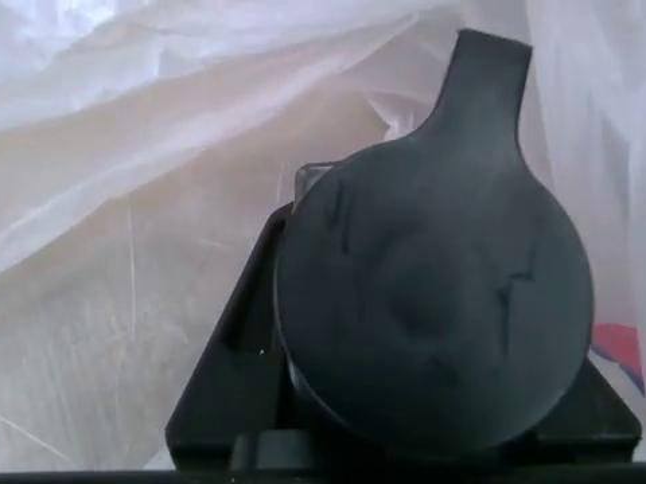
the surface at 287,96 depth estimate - 18.2 centimeters
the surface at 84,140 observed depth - 16.5 centimeters
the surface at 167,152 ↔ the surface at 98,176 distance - 2.6 centimeters
